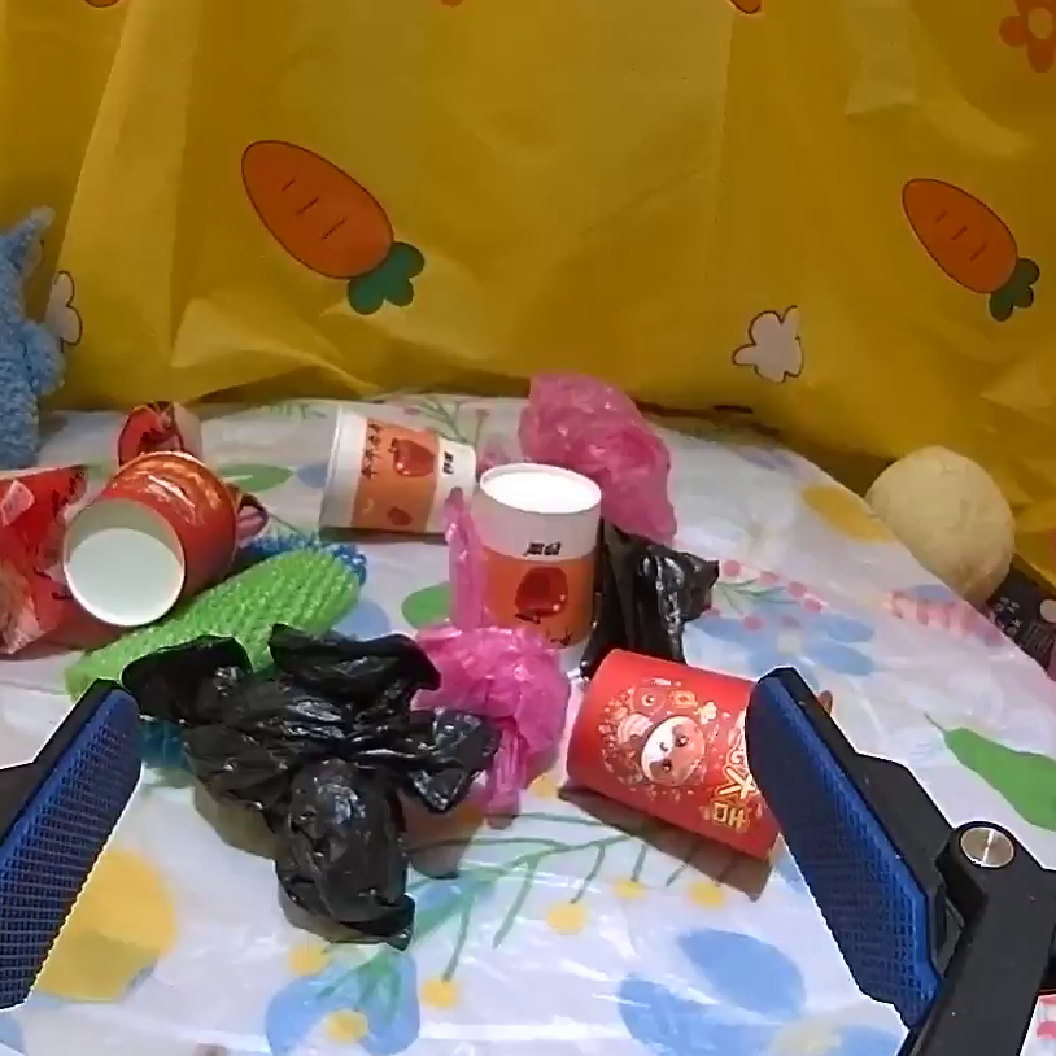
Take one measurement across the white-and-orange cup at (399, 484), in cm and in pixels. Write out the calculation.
Actual size ≈ 5.9 cm
Endpoints: (393, 532), (408, 427)
Apparent size = √((408 − 393)² + (532 − 427)²) = 106 px
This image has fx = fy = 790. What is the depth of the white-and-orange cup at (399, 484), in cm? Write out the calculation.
Distance from the camera = focal length × actual size / apparent size = 790 × 5.9 / 106 = 44.0 cm
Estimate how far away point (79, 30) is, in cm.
47.1
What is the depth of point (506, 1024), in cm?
18.4
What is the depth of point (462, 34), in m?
0.51
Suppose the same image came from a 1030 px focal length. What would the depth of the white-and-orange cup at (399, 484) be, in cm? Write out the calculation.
Distance from the camera = focal length × actual size / apparent size = 1030 × 5.9 / 106 = 57.3 cm
